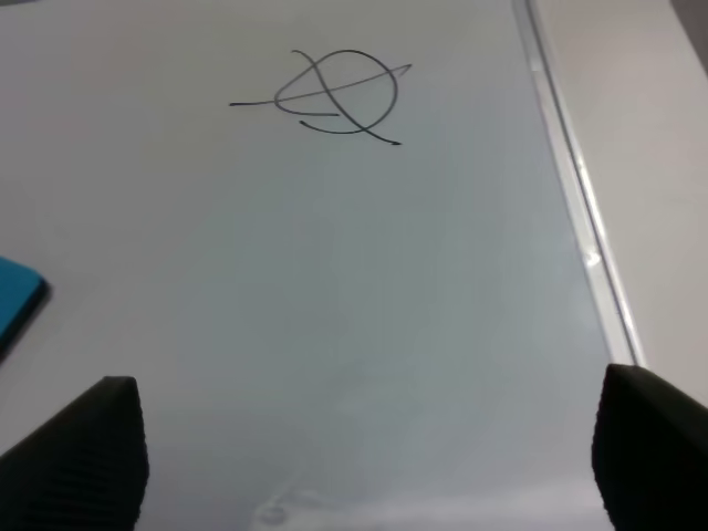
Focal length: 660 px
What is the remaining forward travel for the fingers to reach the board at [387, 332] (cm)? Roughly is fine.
about 26 cm

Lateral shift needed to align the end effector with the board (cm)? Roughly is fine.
right: 2 cm

